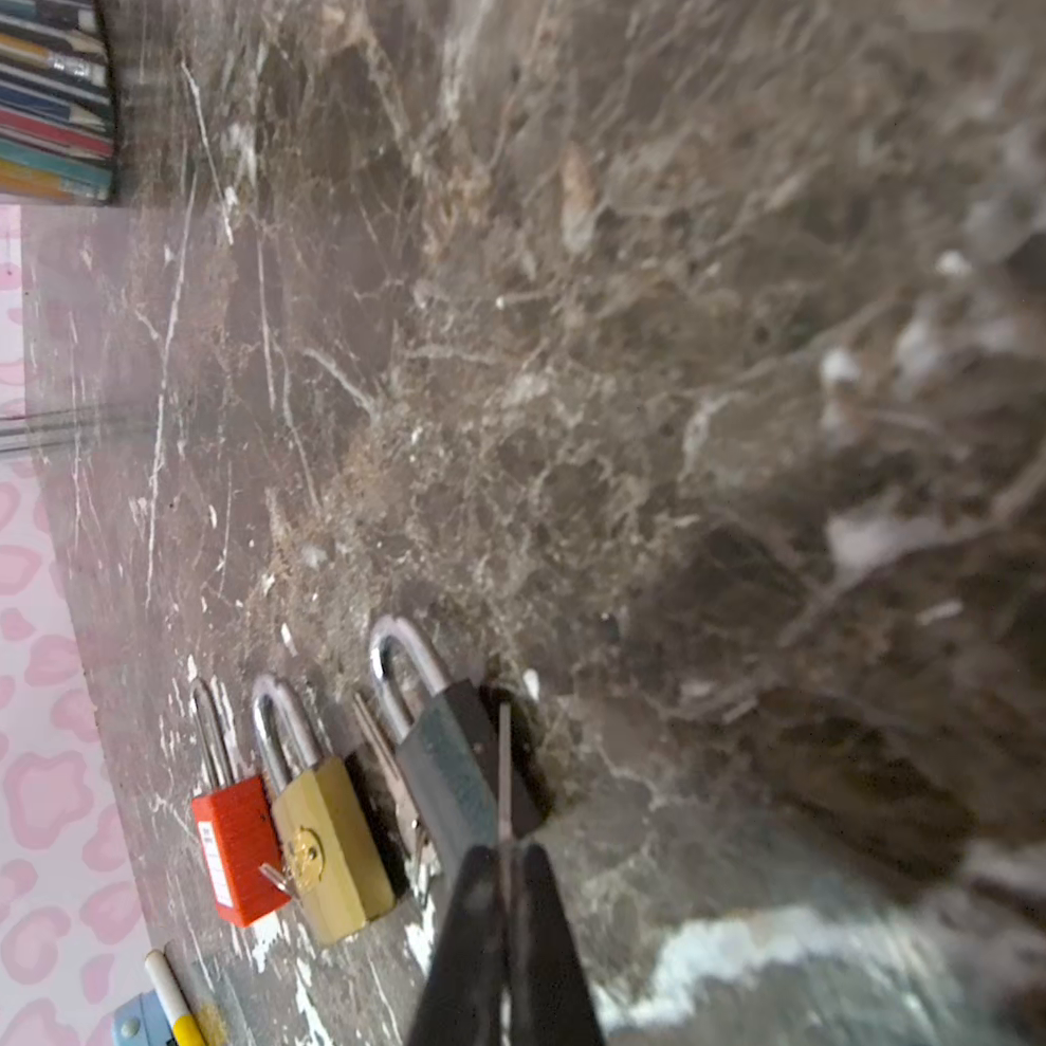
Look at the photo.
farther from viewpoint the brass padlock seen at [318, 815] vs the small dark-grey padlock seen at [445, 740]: brass padlock
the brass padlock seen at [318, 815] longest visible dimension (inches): 2.7
